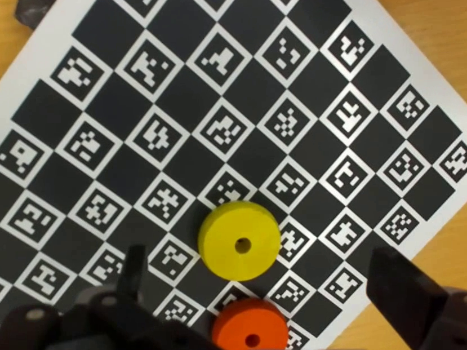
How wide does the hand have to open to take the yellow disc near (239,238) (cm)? 4 cm
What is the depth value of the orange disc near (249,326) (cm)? 19 cm
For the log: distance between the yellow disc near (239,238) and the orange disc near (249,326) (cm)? 5 cm
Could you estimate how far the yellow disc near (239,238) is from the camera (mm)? 180 mm
